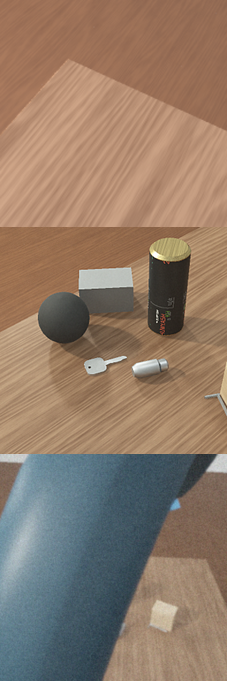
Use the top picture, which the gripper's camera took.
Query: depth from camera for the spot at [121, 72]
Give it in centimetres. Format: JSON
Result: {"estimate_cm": 180.2}
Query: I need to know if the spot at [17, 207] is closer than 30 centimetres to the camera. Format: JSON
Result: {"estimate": false}
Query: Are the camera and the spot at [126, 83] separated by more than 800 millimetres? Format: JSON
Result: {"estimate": true}
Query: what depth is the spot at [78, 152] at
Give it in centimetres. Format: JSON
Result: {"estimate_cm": 58.7}
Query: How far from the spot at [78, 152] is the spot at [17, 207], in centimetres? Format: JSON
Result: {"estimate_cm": 9.1}
